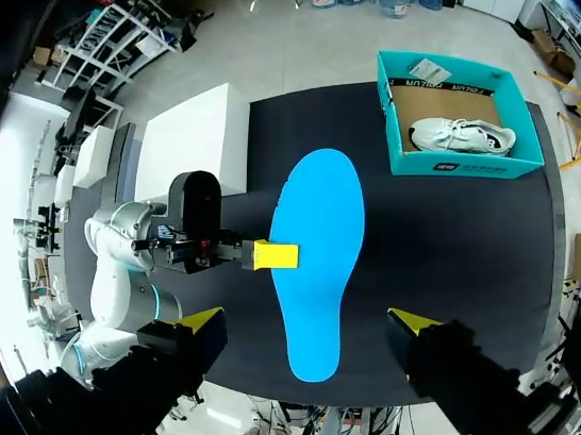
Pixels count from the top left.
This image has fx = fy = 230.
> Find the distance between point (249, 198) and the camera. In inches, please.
Approximately 24.9 in
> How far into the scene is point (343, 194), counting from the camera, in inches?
Approximately 8.0 in
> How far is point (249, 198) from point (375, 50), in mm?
Approximately 1647 mm
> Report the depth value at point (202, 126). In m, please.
Approximately 0.542 m
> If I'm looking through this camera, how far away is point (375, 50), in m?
Approximately 1.320 m
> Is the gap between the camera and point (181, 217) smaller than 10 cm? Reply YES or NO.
NO
